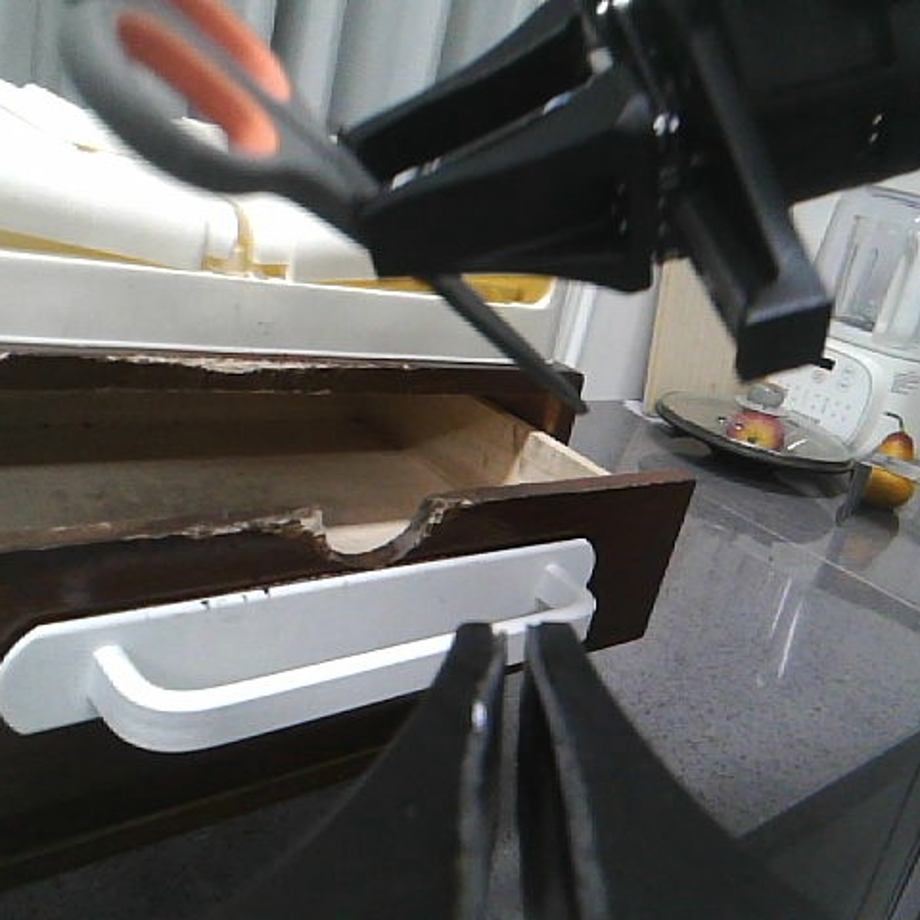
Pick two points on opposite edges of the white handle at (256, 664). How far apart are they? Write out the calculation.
True size ≈ 18.0 cm
Edge pixels: (1, 707), (593, 609)
Size in the image = √((593 - 1)² + (707 - 609)²) = 600 px
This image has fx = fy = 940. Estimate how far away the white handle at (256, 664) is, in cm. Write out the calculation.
Distance from the camera = focal length · true size / size in the image = 940 · 18.0 / 600 = 28.2 cm
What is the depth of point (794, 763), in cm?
57.0
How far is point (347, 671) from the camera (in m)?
0.26
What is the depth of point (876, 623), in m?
0.80
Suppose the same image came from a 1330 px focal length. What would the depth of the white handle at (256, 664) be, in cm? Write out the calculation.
Distance from the camera = focal length · true size / size in the image = 1330 · 18.0 / 600 = 39.9 cm
